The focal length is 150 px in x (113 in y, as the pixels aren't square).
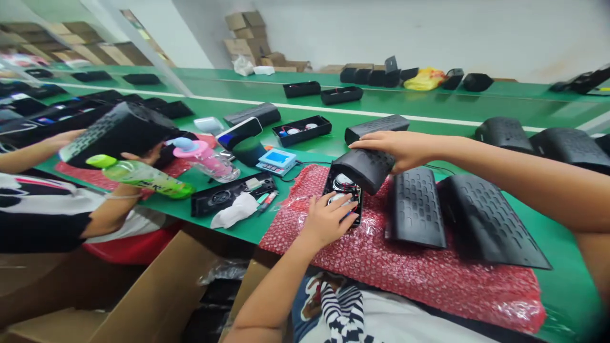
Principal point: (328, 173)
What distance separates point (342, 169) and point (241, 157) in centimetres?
38.5

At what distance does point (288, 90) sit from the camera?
961 mm

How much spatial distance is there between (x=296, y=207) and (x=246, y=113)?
1.879 feet

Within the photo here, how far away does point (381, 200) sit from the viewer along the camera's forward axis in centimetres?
41.7

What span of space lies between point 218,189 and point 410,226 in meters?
0.512

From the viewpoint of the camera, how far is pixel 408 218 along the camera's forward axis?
0.285 m

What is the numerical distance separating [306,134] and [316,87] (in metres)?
0.635

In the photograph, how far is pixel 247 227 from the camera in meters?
0.382

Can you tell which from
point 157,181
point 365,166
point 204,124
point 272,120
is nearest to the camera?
point 365,166

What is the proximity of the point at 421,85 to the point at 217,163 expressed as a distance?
1.224 meters

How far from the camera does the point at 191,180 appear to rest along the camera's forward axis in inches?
19.14

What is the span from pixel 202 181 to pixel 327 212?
0.461 metres

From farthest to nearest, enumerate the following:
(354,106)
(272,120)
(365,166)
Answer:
(354,106) → (272,120) → (365,166)

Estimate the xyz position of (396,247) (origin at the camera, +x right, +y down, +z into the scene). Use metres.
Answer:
(0.150, 0.217, 0.331)

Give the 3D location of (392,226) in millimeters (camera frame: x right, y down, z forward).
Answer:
(130, 141, 303)

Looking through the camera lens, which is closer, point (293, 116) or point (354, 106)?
point (293, 116)

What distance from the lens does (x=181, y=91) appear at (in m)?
1.001

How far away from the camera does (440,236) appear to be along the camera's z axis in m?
0.264

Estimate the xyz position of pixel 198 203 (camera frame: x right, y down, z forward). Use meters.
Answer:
(-0.366, 0.111, 0.425)

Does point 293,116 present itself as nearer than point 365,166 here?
No

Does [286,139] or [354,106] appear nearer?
[286,139]

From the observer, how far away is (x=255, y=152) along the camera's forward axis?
1.558 feet

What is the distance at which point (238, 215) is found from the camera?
1.192ft
